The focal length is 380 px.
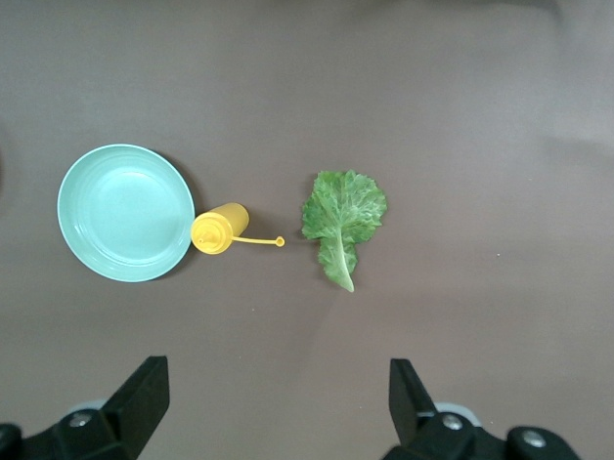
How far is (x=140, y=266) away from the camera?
562 mm

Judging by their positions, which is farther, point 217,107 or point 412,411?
point 217,107

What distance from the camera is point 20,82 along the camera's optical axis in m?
0.533

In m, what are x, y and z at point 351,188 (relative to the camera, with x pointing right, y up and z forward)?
(0.063, 0.059, 0.541)

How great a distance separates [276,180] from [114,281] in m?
0.295

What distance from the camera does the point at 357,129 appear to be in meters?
0.537

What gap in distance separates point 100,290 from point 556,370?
2.389ft

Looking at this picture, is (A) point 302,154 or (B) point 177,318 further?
(B) point 177,318

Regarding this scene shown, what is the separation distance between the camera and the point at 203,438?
2.040 ft

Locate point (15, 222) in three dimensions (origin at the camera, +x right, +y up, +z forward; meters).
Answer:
(-0.441, 0.012, 0.567)

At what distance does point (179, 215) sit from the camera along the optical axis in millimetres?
552

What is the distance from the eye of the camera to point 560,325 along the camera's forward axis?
581mm

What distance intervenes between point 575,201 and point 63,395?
2.801 feet

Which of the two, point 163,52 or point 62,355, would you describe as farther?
point 62,355

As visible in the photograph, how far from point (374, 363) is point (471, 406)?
17.6 cm

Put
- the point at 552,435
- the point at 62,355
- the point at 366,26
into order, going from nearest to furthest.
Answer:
the point at 552,435 < the point at 366,26 < the point at 62,355

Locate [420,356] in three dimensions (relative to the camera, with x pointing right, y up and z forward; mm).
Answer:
(179, -200, 593)

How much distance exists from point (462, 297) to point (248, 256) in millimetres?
332

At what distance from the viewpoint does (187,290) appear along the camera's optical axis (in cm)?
58.0

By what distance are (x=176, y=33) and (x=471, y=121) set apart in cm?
43.0

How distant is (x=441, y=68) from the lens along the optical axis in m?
0.521

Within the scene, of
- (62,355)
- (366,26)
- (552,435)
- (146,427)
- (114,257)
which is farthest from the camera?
(62,355)

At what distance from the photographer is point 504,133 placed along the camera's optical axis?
534 millimetres
